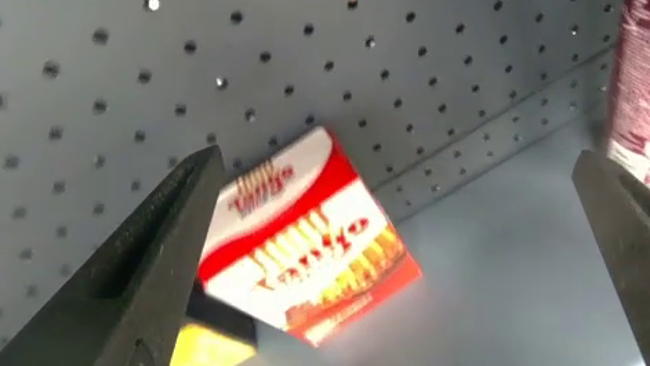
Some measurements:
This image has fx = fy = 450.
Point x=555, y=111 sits 0.334m from the camera.
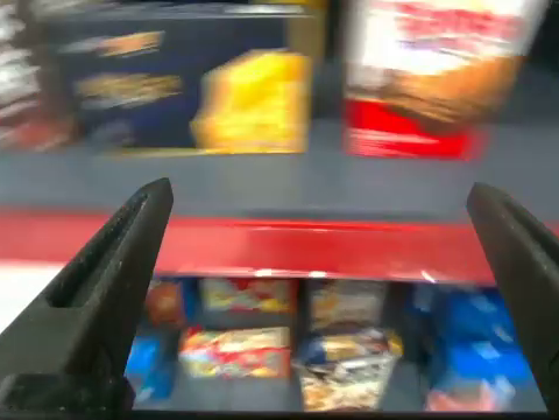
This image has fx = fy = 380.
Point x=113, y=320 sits 0.084m from the camera.
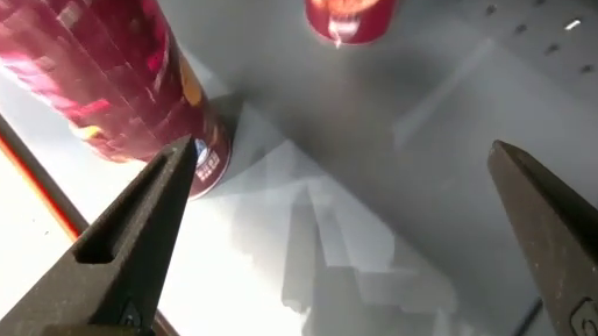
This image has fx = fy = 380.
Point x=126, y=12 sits 0.125m from the camera.
